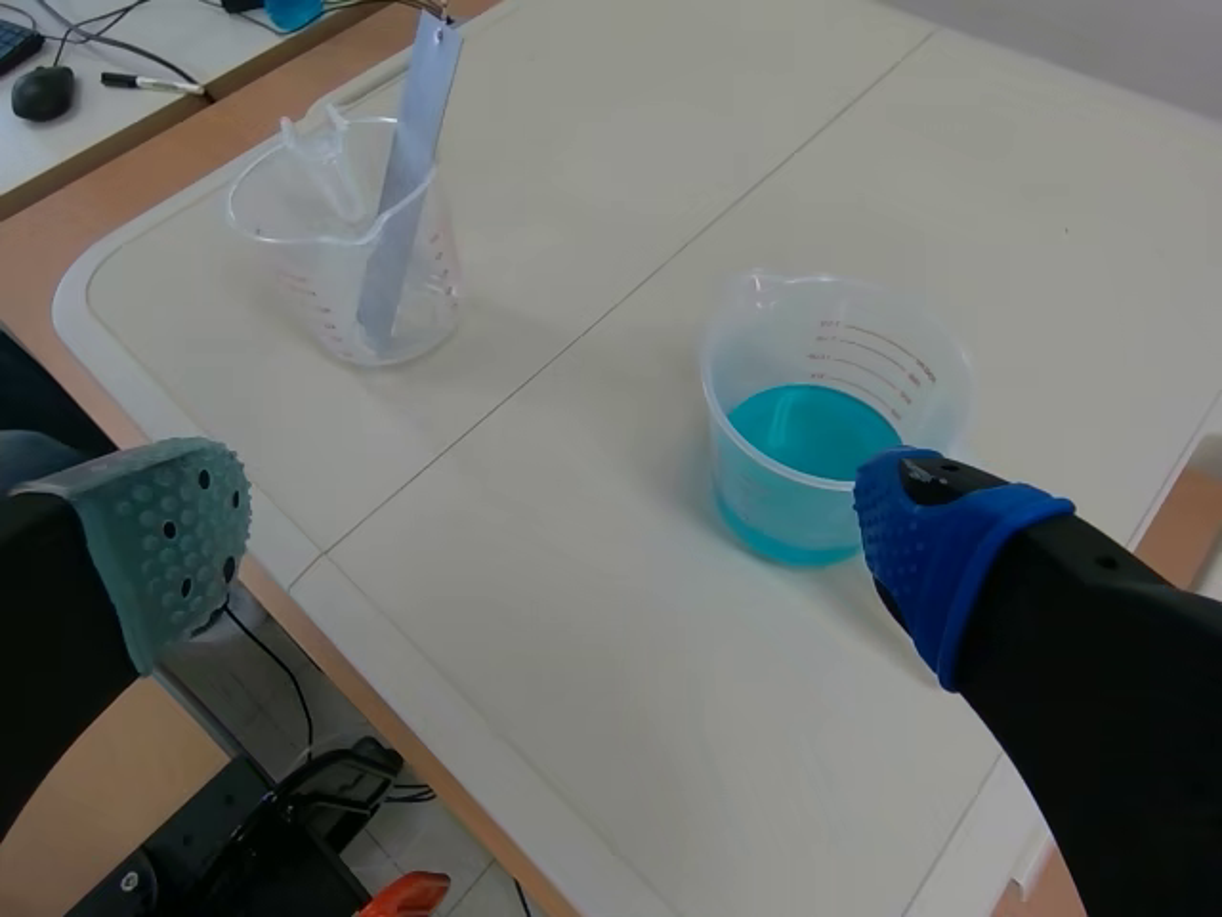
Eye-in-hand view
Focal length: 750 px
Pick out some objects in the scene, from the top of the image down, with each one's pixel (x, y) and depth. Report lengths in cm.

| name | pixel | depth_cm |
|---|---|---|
| black computer mouse | [42, 94] | 85.9 |
| clear plastic measuring cup | [373, 274] | 31.2 |
| clear plastic measuring cup | [804, 381] | 31.4 |

